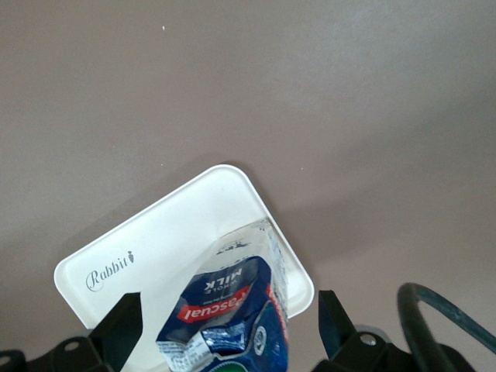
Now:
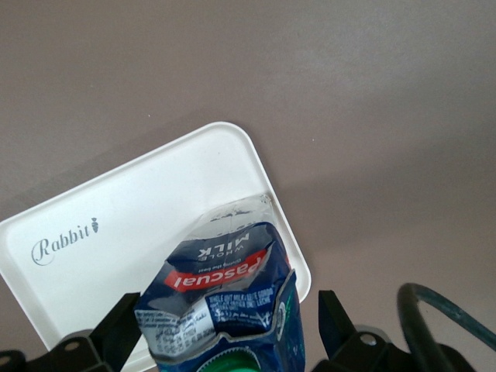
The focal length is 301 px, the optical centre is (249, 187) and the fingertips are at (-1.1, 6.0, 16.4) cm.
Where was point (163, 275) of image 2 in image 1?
[177, 310]
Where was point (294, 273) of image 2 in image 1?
[271, 301]
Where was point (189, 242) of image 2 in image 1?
[199, 276]
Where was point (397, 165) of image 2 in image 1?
[383, 182]
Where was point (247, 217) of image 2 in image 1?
[243, 250]
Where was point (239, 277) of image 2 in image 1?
[229, 310]
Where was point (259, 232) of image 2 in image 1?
[248, 267]
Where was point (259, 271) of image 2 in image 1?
[238, 307]
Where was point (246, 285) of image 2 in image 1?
[227, 320]
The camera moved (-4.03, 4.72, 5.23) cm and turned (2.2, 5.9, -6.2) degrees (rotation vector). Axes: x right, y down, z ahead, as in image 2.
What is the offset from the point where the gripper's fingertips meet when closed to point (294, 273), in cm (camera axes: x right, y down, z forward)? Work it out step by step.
Same point in image 1: (271, 301)
Lens distortion: small
Without the rotation = (271, 301) rotated by (-2.2, -5.9, 6.2) degrees = (227, 314)
Parallax in x = 227 − 294 = -67 px
Pixels from centre = 227 − 249 = -22 px
Depth = (focal length × move right − pixels from centre × move ahead) ÷ parallax = (301 × (-4.03) − (-22) × 5.23) ÷ (-67) = (-1213.03 − (-115.06)) ÷ (-67) = -1097.97 ÷ (-67) = 16.4 cm
Right of the camera = (x − centre x) × depth ÷ focal length = (294 − 249) × 16.4 ÷ 301 = 2.5 cm
Down from the camera = (y − centre y) × depth ÷ focal length = (273 − 187) × 16.4 ÷ 301 = 4.7 cm
Offset = (right, down, depth) − fingertips = (2.5, 4.7, 16.4) − (-1.1, 6.0, 16.4) = (3.6, -1.3, 0.0) cm
Would the fingertips close on that exact spot? maybe
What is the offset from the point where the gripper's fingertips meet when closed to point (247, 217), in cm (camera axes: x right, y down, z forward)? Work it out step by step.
Same point in image 1: (243, 250)
Lens distortion: small
Without the rotation = (243, 250) rotated by (-2.2, -5.9, 6.2) degrees = (204, 260)
Parallax in x = 204 − 247 = -43 px
Pixels from centre = 204 − 249 = -45 px
Depth = (focal length × move right − pixels from centre × move ahead) ÷ parallax = (301 × (-4.03) − (-45) × 5.23) ÷ (-43) = (-1213.03 − (-235.35)) ÷ (-43) = -977.68 ÷ (-43) = 22.7 cm
Right of the camera = (x − centre x) × depth ÷ focal length = (247 − 249) × 22.7 ÷ 301 = -0.2 cm
Down from the camera = (y − centre y) × depth ÷ focal length = (217 − 187) × 22.7 ÷ 301 = 2.3 cm
Offset = (right, down, depth) − fingertips = (-0.2, 2.3, 22.7) − (-1.1, 6.0, 16.4) = (0.9, -3.7, 6.3) cm
Would the fingertips close on that exact spot? no
